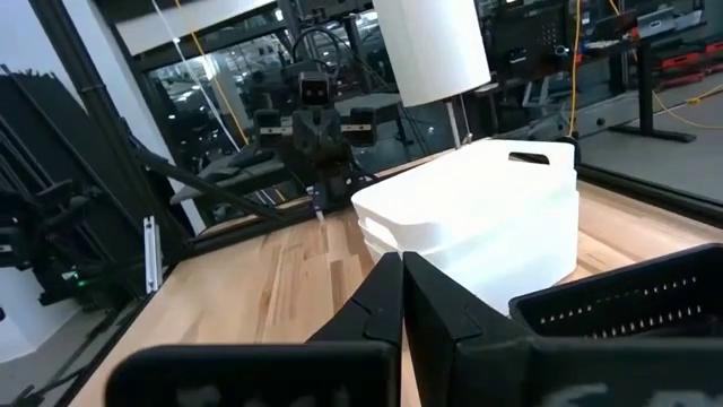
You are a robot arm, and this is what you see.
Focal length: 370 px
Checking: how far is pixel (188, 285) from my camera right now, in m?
Maybe 0.638 metres.

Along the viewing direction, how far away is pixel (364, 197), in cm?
Around 38.2 centimetres.

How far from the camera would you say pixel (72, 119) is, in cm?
Looks like 287.3 centimetres.

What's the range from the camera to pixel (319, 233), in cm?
Estimated at 68.4 centimetres.

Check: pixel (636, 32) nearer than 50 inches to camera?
Nope.

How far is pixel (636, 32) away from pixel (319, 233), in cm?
roughly 286.7 centimetres

